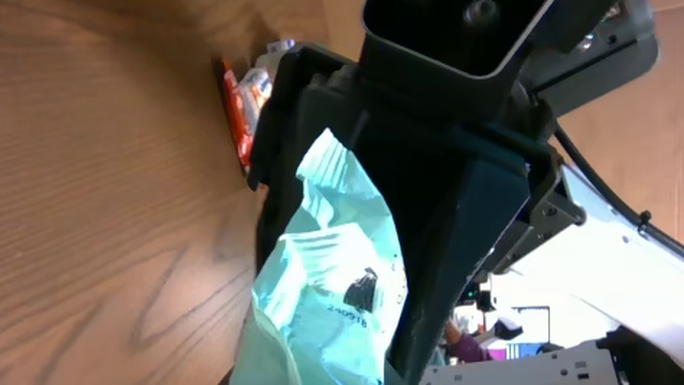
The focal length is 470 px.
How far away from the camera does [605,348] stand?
39.7cm

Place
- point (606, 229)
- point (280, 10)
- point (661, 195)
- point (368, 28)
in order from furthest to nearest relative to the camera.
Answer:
1. point (661, 195)
2. point (280, 10)
3. point (606, 229)
4. point (368, 28)

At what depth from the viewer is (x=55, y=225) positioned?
0.942 ft

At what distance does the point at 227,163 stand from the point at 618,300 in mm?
377

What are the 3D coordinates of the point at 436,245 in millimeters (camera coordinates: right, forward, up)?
(25, 127, -14)

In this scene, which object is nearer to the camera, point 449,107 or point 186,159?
point 449,107

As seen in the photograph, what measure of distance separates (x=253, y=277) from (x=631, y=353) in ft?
1.208

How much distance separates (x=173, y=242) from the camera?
40.4 cm

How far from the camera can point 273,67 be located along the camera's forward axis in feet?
1.906

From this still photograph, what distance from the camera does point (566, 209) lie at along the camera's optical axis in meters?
0.253

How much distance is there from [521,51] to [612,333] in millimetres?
348

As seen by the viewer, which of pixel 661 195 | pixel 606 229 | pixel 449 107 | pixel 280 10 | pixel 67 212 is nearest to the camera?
pixel 449 107

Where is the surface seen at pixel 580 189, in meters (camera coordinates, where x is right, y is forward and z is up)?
(0.140, 0.286, 0.002)

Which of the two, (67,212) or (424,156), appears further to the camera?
(67,212)

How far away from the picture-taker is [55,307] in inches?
11.04

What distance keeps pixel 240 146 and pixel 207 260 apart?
14.2 cm

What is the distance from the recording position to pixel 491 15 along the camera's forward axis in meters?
0.121

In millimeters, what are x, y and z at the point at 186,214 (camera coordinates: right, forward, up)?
(-145, 428, -20)

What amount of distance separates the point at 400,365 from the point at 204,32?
18.27 inches

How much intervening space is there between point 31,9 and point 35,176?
4.28 inches

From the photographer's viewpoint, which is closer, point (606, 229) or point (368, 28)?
point (368, 28)

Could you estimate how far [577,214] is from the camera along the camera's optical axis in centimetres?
25.8

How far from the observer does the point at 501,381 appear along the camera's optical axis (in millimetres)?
420
